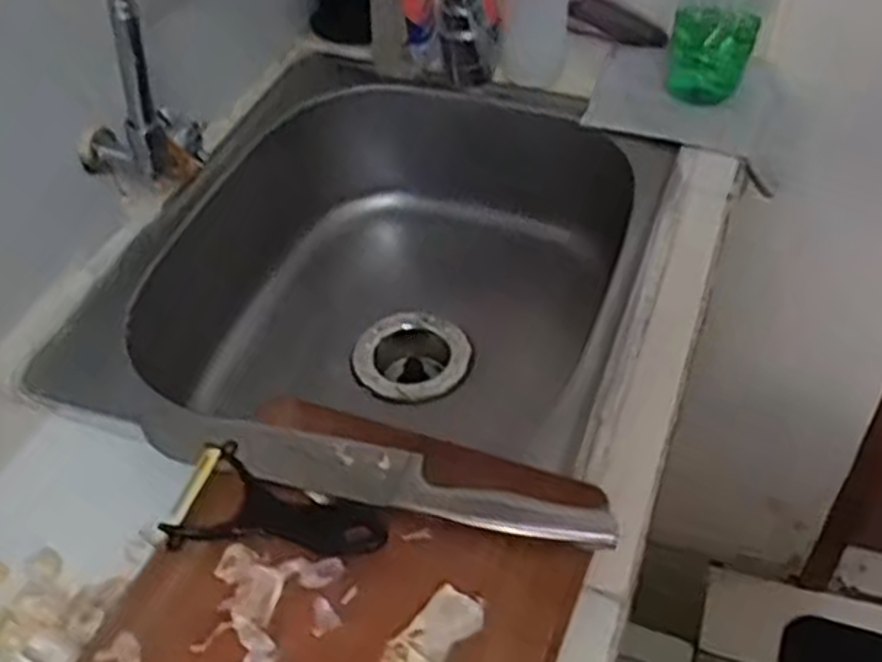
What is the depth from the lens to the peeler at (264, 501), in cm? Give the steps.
Edge pixels: (158, 525), (388, 537)
Real span parallel to the image plane: about 12.9 cm
Span in the image = sqrt((388 - 158)^2 + (537 - 525)^2) = 230 px
Focal length: about 920 px
Depth = focal length * real span / span in the image = 920 * 12.9 / 230 = 51.6 cm
